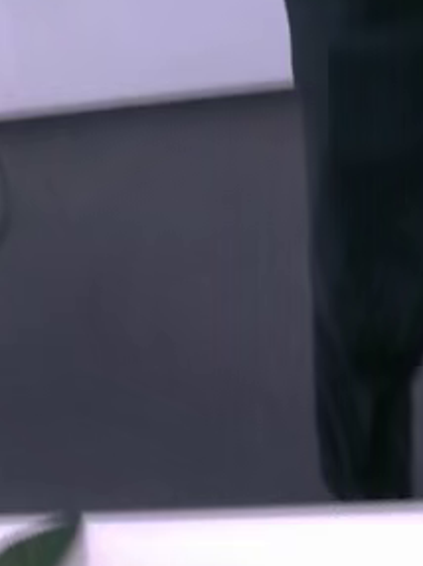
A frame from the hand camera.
the spot at column 376, row 24 z-depth: 0.56 m
the spot at column 289, row 242 depth from viewpoint: 1.61 m
d(the spot at column 24, row 515, the spot at column 289, row 242): 0.76 m
viewer distance to the spot at column 0, row 84: 2.01 m
the spot at column 16, row 198 or the spot at column 24, row 515 in front: The spot at column 24, row 515
the spot at column 376, row 24 distance from the spot at column 224, row 145: 1.32 m
